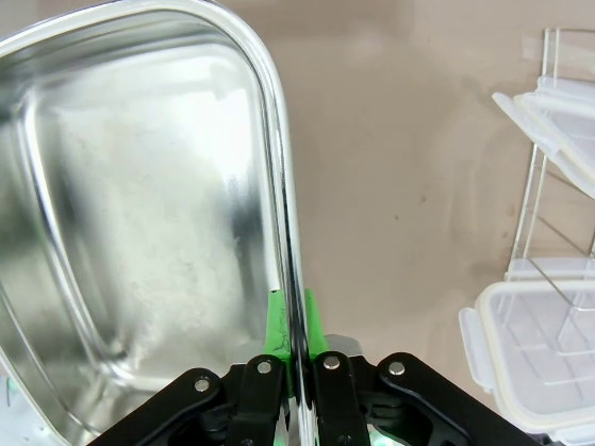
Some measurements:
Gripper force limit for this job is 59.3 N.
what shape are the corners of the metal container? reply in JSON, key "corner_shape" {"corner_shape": "rounded"}
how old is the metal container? Can't tell its age from a photo.
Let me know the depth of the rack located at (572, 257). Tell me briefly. Estimated at 29.8cm.
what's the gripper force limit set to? 59.3 N
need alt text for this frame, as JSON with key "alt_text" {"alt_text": "Black gripper with green fingertips holding the rim of a shiny metal container, with a white wire rack and clear plastic lids to the right"}
